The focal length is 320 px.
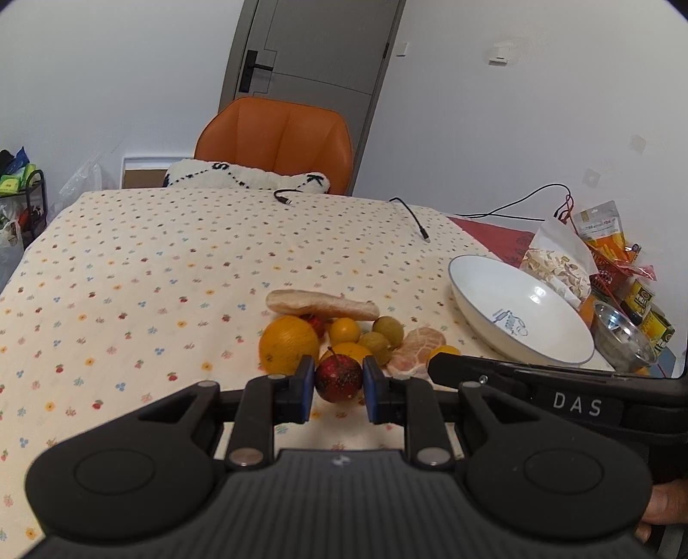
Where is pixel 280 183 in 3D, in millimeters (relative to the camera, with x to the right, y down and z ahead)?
(-169, -291, 855)

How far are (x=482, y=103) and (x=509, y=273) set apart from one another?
3.346 ft

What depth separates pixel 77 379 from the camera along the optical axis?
0.153 metres

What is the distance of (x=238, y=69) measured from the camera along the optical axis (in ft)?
4.235

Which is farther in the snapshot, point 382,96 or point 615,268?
point 382,96

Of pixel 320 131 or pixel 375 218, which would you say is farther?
pixel 320 131

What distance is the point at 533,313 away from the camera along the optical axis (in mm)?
372

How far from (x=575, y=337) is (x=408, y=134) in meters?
1.437

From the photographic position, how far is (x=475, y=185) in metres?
1.145

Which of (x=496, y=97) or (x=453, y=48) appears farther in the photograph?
(x=453, y=48)

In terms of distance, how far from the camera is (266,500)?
47 millimetres

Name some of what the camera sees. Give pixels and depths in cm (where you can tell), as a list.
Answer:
- flowered tablecloth (151,266): 27.8 cm
- speckled red fruit (339,376): 13.7 cm
- orange chair (280,142): 91.6 cm
- steel bowl (624,339)

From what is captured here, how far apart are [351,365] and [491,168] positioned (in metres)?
1.190

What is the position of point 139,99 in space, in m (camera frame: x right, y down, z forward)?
(-1.011, -0.941, 1.161)

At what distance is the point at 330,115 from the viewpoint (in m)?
0.898

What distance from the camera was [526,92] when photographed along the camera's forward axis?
85.5 centimetres

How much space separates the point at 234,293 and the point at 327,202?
32.7 centimetres

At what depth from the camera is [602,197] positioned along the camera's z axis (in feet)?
2.248
